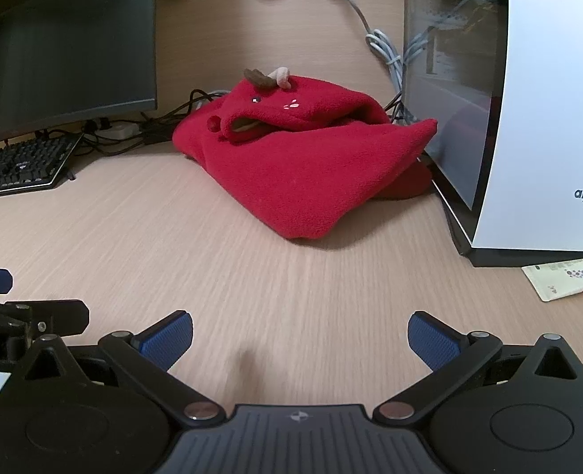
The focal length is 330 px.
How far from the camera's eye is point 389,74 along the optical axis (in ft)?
1.693

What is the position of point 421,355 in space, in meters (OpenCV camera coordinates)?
(0.047, 0.044, 0.110)

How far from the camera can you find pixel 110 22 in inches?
13.37

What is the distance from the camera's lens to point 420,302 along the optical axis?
20.0 cm

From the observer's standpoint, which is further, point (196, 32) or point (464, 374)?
point (196, 32)

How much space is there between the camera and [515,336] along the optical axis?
16.3 cm

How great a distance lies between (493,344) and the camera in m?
0.075

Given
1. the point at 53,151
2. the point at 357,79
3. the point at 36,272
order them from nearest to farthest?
the point at 36,272 < the point at 53,151 < the point at 357,79

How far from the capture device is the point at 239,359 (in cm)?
17.5

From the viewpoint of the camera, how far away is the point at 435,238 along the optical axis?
0.866ft

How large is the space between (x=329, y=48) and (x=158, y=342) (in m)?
0.556

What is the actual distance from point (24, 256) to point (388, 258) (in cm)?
33.9

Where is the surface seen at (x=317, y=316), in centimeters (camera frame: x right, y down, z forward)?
(1.6, 4.9, 20.0)

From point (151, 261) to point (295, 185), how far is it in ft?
0.431

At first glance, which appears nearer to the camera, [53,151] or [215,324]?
[215,324]

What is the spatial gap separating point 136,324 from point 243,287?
0.254 ft

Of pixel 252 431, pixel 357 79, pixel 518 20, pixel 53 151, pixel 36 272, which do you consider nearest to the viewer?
pixel 252 431

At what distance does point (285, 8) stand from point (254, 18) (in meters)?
0.057

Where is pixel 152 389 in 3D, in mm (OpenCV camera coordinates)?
(-30, 32, 61)

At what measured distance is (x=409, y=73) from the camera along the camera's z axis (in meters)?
0.430

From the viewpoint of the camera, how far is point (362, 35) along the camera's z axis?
1.601 ft

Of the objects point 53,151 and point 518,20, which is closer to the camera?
point 518,20
